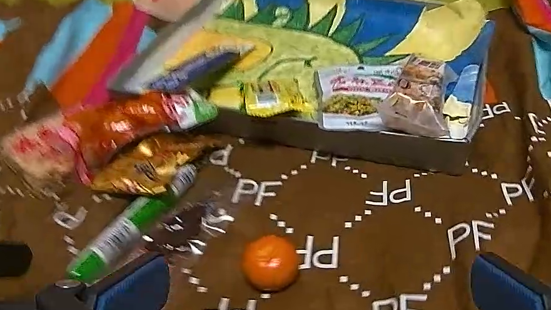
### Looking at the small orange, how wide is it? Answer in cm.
3.4 centimeters

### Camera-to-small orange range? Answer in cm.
26.3 centimeters

